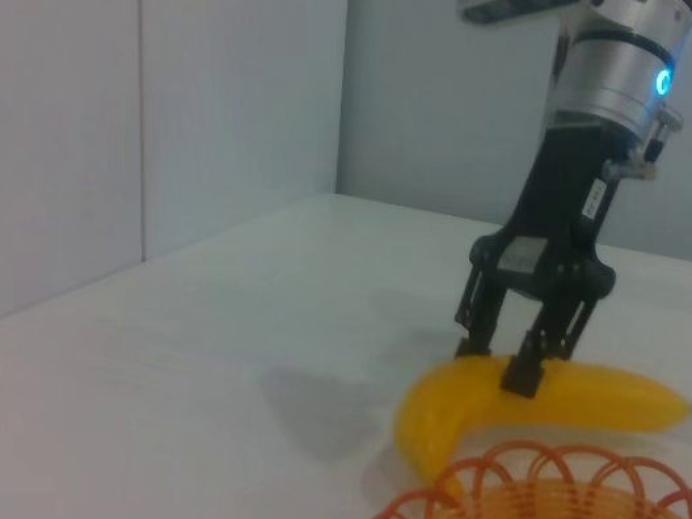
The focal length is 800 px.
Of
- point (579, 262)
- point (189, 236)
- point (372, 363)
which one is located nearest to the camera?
point (579, 262)

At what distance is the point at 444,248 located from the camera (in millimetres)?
873

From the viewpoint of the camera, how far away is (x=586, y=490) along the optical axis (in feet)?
1.295

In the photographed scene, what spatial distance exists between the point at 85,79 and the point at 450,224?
47.6 cm

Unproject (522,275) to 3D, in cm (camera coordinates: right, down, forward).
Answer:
(10.1, 0.9, 45.9)

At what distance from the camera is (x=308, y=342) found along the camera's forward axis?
61.5 cm

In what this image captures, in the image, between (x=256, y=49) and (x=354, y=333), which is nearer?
(x=354, y=333)

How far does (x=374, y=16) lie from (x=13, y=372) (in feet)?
2.217

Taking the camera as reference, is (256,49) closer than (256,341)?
No

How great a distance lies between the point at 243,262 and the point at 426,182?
36.1 cm

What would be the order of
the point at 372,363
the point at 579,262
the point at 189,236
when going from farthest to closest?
the point at 189,236, the point at 372,363, the point at 579,262

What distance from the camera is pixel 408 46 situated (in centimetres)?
101.5

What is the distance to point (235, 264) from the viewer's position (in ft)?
2.528

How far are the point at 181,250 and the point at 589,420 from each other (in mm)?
448

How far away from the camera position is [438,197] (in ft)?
3.446

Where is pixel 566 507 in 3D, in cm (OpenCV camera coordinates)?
(10.7, 12.0, 39.1)

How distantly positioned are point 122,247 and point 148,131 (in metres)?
0.107

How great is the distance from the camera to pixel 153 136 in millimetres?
727

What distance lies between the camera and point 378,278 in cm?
76.5

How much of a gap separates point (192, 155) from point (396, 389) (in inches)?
13.95

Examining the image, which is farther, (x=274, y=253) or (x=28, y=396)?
(x=274, y=253)

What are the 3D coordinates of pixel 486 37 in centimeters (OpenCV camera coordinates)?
(17.1, -27.0, 96.9)

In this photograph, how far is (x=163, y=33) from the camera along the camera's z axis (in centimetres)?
70.9
